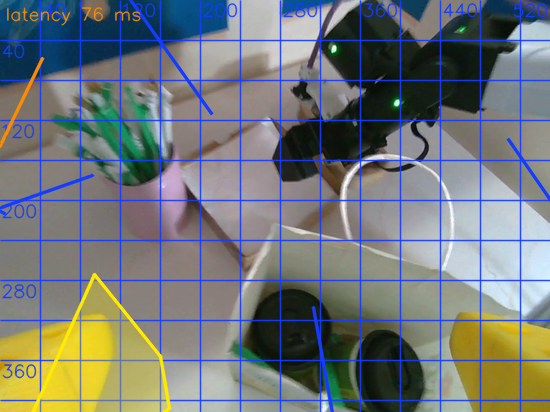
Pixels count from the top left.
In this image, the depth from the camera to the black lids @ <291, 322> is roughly 36 cm.
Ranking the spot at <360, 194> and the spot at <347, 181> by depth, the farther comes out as the spot at <360, 194>.
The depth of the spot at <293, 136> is 41 cm.
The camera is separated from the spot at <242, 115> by 72 cm.
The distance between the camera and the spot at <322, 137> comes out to 41 cm.
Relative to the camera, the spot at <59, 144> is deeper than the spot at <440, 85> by 9 cm.
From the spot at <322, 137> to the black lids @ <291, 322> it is 22 cm.
